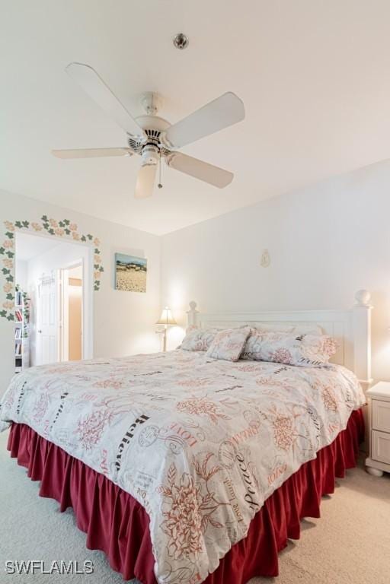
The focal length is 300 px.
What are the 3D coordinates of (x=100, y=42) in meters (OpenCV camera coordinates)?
(-0.48, -1.26, 1.50)

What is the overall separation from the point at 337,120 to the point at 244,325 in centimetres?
197

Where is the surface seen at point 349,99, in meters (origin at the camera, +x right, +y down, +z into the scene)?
(0.97, -1.21, 1.86)

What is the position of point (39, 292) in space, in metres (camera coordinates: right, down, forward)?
(-3.16, 0.01, 6.03)

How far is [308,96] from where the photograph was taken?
5.99 feet

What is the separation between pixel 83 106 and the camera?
1.92 metres

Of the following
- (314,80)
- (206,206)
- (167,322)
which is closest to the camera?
(314,80)

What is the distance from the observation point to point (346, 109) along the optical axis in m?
1.94

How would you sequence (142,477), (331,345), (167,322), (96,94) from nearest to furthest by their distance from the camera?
(142,477)
(96,94)
(331,345)
(167,322)

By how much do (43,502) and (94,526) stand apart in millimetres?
678

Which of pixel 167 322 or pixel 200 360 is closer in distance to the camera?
pixel 200 360

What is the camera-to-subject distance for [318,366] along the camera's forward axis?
7.45 ft

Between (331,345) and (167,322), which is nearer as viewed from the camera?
(331,345)

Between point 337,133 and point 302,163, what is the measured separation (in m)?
0.44

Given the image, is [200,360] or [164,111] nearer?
[164,111]

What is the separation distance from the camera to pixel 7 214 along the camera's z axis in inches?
126

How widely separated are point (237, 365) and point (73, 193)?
98.6 inches

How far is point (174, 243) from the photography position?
4578 millimetres

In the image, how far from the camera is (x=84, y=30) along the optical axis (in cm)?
144

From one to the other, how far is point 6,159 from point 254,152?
2.12 meters

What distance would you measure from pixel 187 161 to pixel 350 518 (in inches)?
90.6

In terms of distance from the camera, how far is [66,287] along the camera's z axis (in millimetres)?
5410

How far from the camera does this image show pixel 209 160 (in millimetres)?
2568
